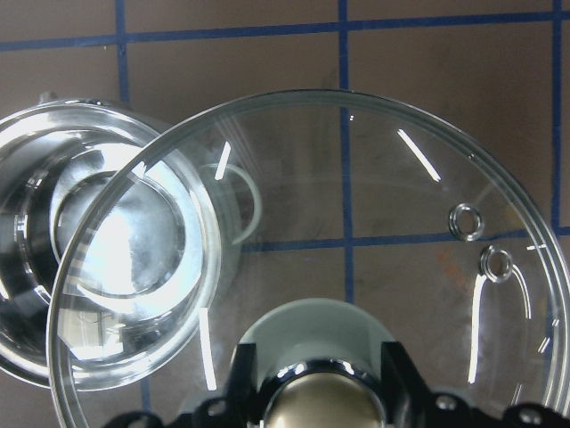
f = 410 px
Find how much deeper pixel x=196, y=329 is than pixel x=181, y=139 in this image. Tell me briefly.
Roughly 4.6 inches.
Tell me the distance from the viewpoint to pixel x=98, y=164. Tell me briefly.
It's 16.2 inches away.
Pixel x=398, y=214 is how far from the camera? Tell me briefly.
Close to 17.4 inches.
